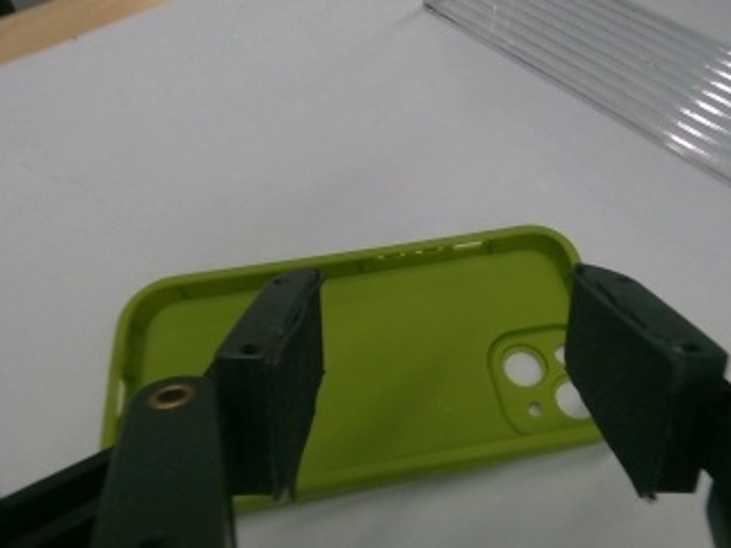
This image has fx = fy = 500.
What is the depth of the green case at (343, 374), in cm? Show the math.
Actual size ≈ 7.9 cm
Endpoints: (326, 257), (360, 487)
Size in pixels = √((360 − 326)² + (487 − 257)²) = 232 px
Distance from the camera = focal length × actual size / size in pixels = 500 × 7.9 / 232 = 17.0 cm
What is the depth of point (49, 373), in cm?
16.1
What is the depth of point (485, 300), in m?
0.176
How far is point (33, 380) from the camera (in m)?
0.160
